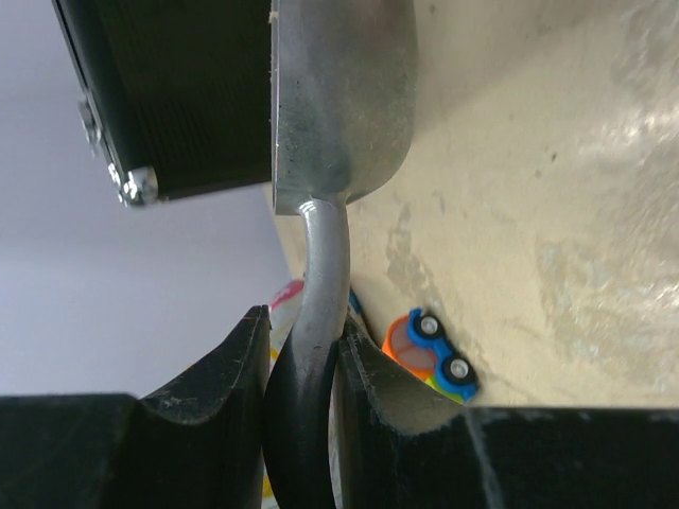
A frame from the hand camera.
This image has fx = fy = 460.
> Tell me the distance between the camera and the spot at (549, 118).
0.258 metres
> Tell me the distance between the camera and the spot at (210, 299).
0.967 metres
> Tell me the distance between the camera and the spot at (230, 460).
0.070 metres
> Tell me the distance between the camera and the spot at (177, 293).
0.944 metres
